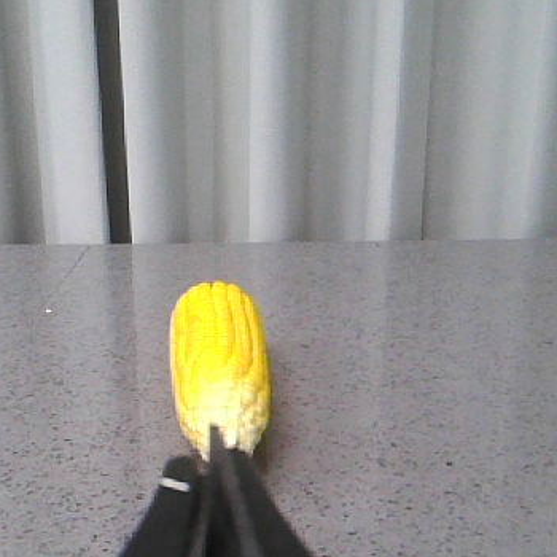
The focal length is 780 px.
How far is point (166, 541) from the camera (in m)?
0.09
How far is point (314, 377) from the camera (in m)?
0.44
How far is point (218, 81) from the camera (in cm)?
71.2
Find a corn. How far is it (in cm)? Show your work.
Pixel: (218, 346)
Edge pixels: (171, 375), (269, 362)
Size in the image = √((269 − 171)² + (375 − 362)²) = 99 px
Physical size ≈ 4.7 cm
Depth = focal length × physical size / size in the image = 780 × 4.7 / 99 = 37.0 cm
